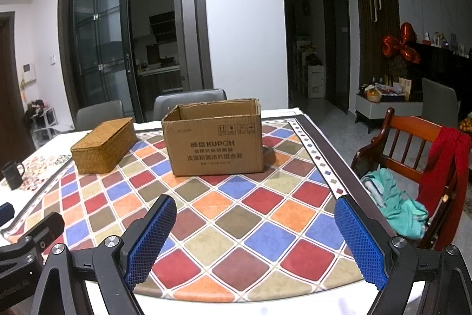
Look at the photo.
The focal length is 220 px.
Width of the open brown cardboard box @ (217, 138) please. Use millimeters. 226 millimeters
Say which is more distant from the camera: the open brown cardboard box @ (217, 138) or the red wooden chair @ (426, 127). the red wooden chair
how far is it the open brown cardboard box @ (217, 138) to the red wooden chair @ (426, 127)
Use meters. 0.660 meters
